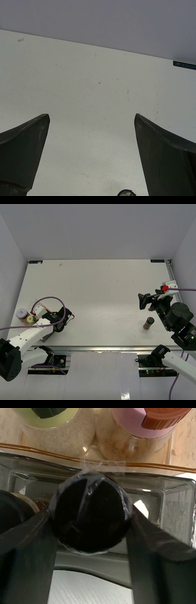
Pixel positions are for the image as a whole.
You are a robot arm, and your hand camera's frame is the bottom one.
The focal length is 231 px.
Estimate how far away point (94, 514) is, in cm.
11.4
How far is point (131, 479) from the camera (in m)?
0.184
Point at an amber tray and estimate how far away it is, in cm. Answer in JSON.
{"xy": [192, 454], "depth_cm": 16.2}
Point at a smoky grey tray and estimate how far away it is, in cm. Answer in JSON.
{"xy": [177, 496], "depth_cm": 18.5}
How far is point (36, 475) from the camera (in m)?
0.219
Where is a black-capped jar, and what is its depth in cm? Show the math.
Pixel: (90, 510)
Endpoints: (50, 512), (131, 512)
Apparent size = 131 - 50 = 81 px
Real size ≈ 4.1 cm
Distance from the camera = focal length · real size / apparent size = 231 · 4.1 / 81 = 11.7 cm
